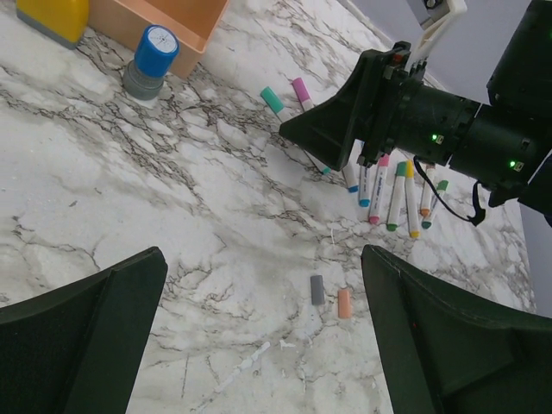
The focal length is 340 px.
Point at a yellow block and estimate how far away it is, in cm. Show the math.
Pixel: (62, 19)
Edges: (28, 23), (86, 23)
Size in the image = 86 - 28 = 58 px
True size ≈ 4.4 cm
Depth = focal length · true size / size in the image = 340 · 4.4 / 58 = 25.8 cm
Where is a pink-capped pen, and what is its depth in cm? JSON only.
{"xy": [380, 196], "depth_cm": 45.5}
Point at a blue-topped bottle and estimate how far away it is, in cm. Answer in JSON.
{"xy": [158, 47], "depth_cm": 25.3}
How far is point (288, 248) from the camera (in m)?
0.356
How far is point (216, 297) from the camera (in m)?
0.296
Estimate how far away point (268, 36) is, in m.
0.425
